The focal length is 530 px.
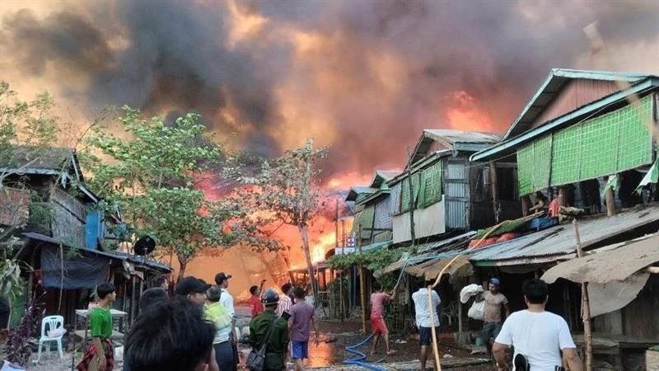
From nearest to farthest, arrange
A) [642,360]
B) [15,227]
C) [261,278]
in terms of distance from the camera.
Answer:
1. [642,360]
2. [15,227]
3. [261,278]

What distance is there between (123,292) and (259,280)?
25.2 m

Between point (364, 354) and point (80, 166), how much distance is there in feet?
38.6

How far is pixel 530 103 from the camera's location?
14531mm

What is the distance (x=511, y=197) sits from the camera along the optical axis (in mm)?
16797

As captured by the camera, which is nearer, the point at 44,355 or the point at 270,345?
the point at 270,345

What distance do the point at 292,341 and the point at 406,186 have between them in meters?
12.2

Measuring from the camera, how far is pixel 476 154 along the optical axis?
15.9m

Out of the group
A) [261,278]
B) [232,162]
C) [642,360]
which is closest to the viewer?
[642,360]

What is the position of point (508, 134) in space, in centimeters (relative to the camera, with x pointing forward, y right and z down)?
(1587, 535, -151)

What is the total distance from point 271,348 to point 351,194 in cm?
2424

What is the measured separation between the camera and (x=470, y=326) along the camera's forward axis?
15.9 m

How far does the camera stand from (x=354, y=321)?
2433cm

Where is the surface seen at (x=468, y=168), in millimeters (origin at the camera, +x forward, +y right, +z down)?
(17203, 4494, -547)

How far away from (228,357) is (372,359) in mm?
7899

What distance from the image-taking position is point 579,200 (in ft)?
42.2

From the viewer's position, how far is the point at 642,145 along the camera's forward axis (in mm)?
10008

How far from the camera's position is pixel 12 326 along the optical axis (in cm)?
1177

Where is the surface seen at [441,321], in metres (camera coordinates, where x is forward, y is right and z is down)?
(17.92, 3.79, 4.57)

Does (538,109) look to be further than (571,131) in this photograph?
Yes

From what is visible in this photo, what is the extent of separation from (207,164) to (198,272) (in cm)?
3254

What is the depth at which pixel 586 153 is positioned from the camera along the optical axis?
11.7m

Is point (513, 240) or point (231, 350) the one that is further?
point (513, 240)
